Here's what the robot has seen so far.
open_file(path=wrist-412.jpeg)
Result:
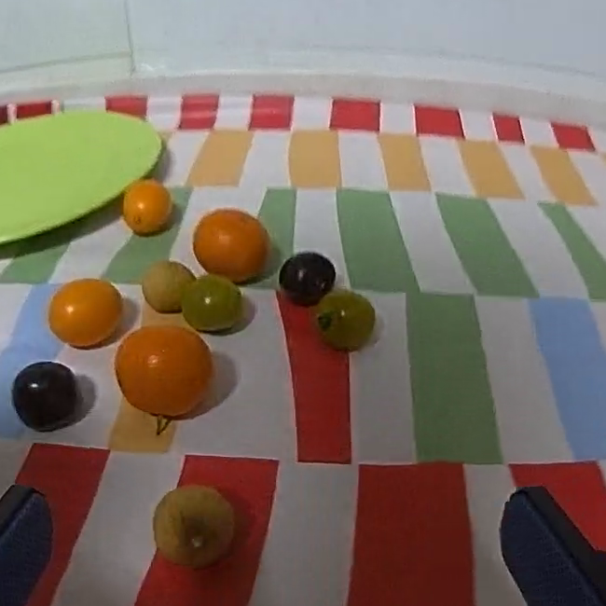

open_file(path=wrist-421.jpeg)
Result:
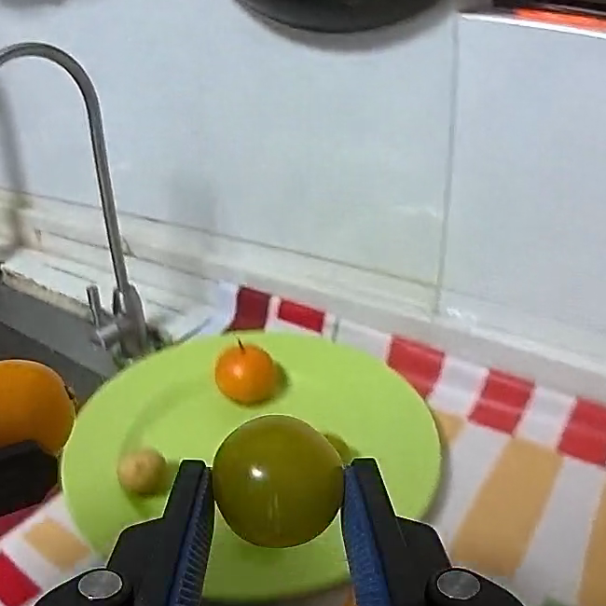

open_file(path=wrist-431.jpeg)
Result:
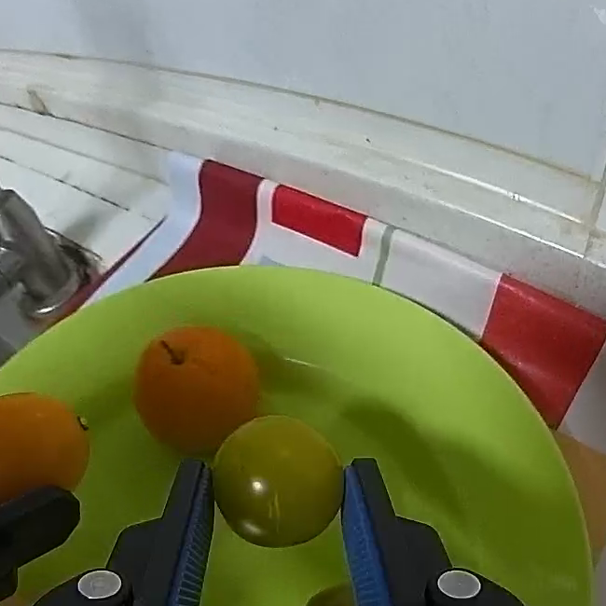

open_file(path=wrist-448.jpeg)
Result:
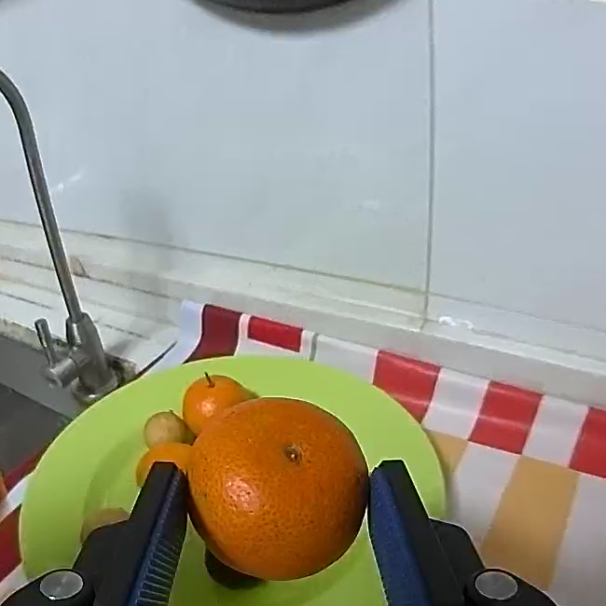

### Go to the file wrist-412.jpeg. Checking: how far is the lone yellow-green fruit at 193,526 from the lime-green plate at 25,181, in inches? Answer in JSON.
{"result_in": 13.1}

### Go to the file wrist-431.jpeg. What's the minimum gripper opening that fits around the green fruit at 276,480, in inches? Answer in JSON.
{"result_in": 1.1}

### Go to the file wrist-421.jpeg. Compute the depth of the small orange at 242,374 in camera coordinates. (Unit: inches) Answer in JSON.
{"result_in": 14.2}

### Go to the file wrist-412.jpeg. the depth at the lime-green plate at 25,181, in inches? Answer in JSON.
{"result_in": 16.0}

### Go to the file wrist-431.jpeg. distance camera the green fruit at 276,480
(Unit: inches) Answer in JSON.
{"result_in": 4.4}

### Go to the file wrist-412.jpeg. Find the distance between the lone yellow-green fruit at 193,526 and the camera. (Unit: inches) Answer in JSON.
{"result_in": 6.9}

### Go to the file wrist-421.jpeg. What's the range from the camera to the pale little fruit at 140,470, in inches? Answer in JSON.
{"result_in": 11.5}

